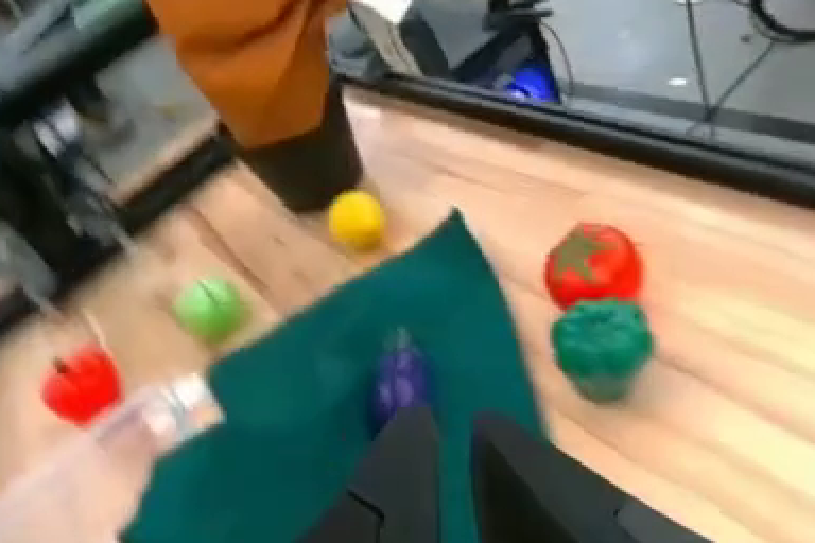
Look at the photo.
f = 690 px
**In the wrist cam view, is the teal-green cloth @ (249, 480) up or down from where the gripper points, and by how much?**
down: 5.0 in

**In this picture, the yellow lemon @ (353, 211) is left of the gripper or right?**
left

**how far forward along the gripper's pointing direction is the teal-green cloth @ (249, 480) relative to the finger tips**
7.1 in

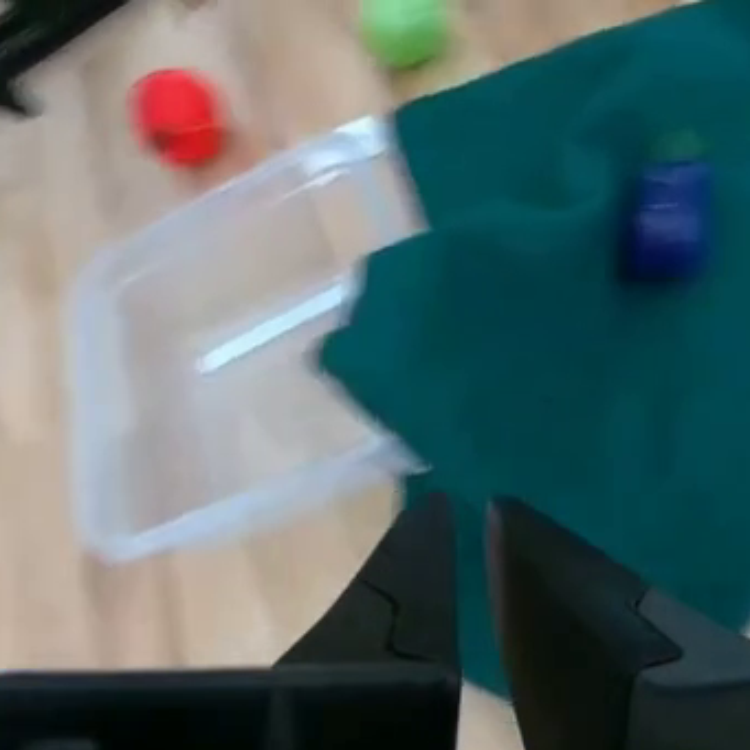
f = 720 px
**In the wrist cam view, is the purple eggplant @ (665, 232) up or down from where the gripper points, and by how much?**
up: 0.7 in

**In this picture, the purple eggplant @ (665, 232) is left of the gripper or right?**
right

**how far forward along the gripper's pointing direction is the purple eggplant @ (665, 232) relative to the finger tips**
8.1 in

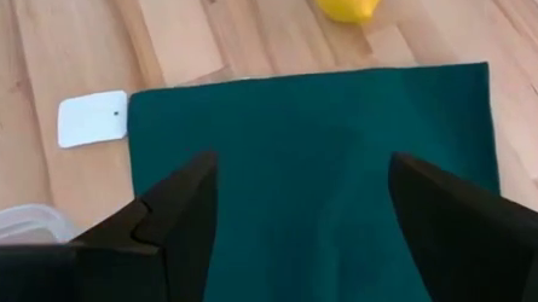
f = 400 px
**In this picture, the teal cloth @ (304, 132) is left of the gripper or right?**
right

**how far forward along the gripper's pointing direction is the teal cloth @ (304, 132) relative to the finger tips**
5.1 in

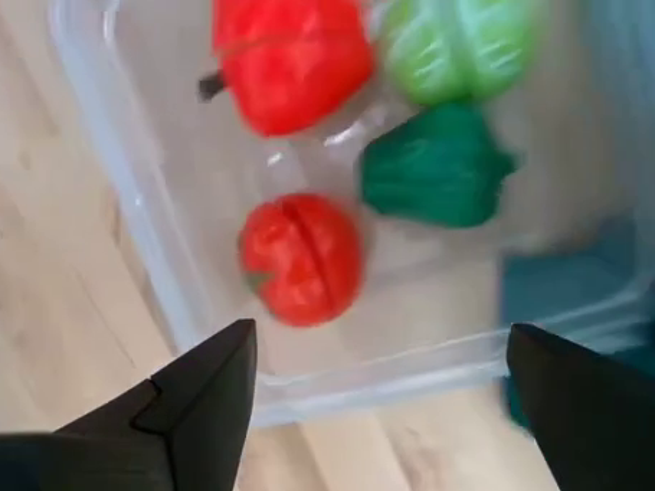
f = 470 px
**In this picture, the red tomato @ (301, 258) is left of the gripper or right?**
left

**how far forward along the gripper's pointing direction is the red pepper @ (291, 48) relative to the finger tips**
2.9 in

